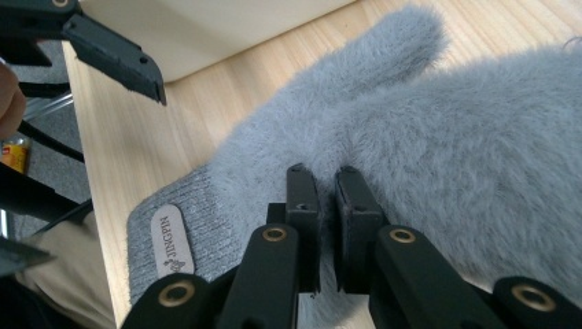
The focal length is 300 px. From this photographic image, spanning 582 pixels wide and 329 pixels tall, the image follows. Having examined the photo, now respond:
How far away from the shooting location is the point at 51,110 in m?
1.13

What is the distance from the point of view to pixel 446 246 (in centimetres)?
9.6

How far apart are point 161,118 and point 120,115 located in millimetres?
39

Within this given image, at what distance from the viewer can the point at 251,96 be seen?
0.767 ft

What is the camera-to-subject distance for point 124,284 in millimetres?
204

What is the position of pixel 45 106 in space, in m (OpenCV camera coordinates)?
(-0.931, -0.222, 1.127)

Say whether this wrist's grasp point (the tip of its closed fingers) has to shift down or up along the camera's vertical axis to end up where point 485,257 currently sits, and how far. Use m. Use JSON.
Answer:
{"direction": "down", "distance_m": 0.022}

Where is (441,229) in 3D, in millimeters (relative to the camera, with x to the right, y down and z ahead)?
(49, 21, 96)

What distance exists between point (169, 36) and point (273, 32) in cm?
7.8

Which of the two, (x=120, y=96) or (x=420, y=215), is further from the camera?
(x=120, y=96)

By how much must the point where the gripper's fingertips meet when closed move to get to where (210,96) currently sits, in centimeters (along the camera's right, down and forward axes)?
(-7.3, -6.1, 12.8)

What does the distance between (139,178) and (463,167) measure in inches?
8.54

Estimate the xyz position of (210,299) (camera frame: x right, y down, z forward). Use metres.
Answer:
(-0.015, 0.026, 0.056)

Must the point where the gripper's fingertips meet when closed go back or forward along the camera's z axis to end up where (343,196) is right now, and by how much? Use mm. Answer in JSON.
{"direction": "back", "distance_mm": 29}

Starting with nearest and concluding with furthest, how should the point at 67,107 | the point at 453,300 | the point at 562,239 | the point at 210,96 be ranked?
the point at 453,300 → the point at 562,239 → the point at 210,96 → the point at 67,107

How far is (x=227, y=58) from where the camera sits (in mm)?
245

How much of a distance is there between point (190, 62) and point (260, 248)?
0.20m

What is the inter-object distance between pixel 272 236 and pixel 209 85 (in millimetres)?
200

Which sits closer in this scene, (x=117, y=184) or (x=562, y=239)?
(x=562, y=239)

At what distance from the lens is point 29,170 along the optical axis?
1.11m

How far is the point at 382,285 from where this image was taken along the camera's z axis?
0.224 feet

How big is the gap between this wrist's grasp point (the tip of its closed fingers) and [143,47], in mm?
163

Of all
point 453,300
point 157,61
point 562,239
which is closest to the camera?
point 453,300

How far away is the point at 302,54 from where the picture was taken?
23.8 cm

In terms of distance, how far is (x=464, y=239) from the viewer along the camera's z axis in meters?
0.09

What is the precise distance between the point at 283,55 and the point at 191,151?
0.346 feet

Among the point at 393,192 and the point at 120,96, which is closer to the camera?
the point at 393,192
